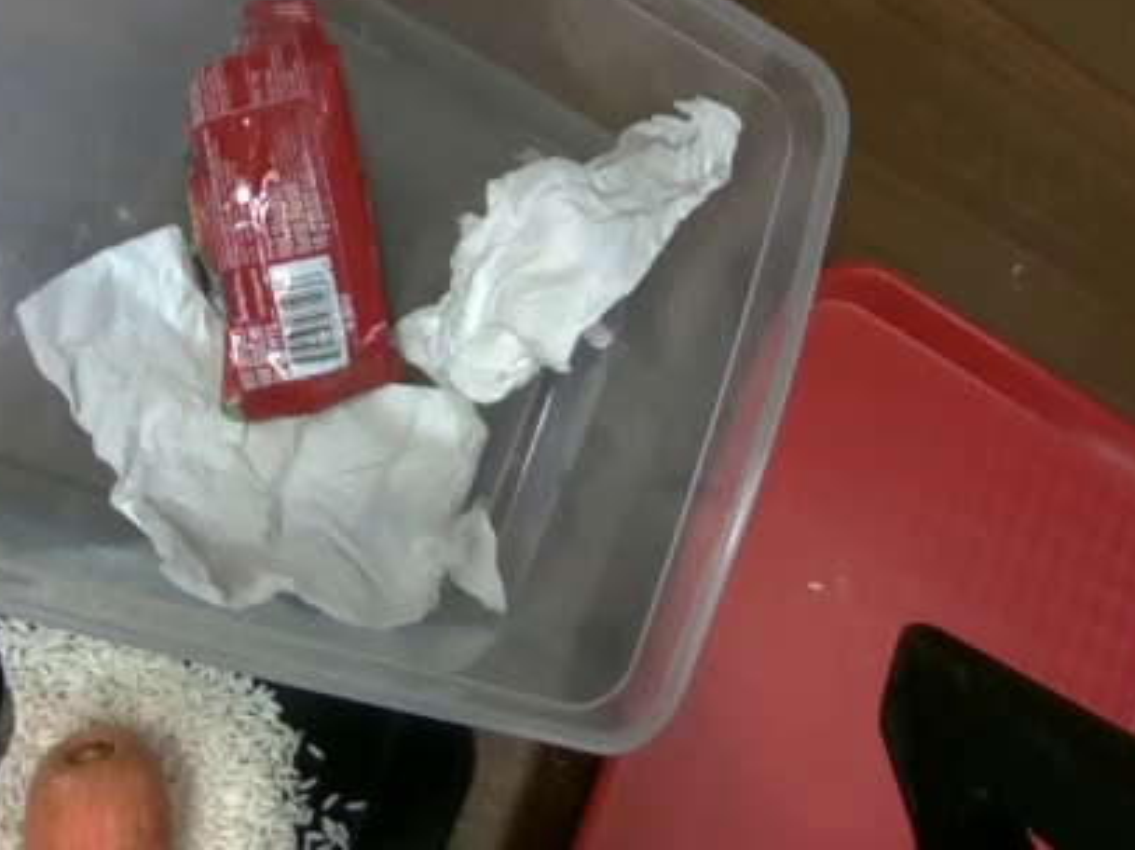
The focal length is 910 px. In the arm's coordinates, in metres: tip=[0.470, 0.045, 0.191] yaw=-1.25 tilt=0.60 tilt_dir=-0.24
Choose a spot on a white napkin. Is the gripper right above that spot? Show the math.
White napkin: pixel (303, 504)
Going straight down, the gripper lands at: (242, 493)
Gap right in the image ≈ 0.019 m
Gap up in the image ≈ -0.004 m
Image right, in the arm's axes = (cos(yaw), sin(yaw)) = (cos(-1.25), sin(-1.25)) = (0.315, -0.949)
Image up, in the arm's axes = (-sin(yaw), cos(yaw)) = (0.949, 0.315)
Move = gap right × image right + gap up × image up = 0.019 × (0.315, -0.949) + (-0.004) × (0.949, 0.315) = (0.002, -0.019) m
New position = tip + move = (0.470, 0.045) + (0.002, -0.019) = (0.472, 0.026) m
Length of the move = √(0.002² + (-0.019)²) = 0.019 m
Lined up (within 0.02 m)? 0.019 < 0.02, so yes
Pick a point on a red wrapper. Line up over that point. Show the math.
Red wrapper: pixel (278, 202)
Going straight down, the gripper lands at: (242, 493)
Gap right in the image ≈ 0.008 m
Gap up in the image ≈ 0.080 m
Image right, in the arm's axes = (cos(yaw), sin(yaw)) = (cos(-1.25), sin(-1.25)) = (0.315, -0.949)
Image up, in the arm's axes = (-sin(yaw), cos(yaw)) = (0.949, 0.315)
Move = gap right × image right + gap up × image up = 0.008 × (0.315, -0.949) + 0.080 × (0.949, 0.315) = (0.078, 0.018) m
New position = tip + move = (0.470, 0.045) + (0.078, 0.018) = (0.548, 0.063) m
Length of the move = √(0.078² + 0.018²) = 0.080 m
Lined up before the move (within 0.02 m)? 0.080 ≥ 0.02, so no
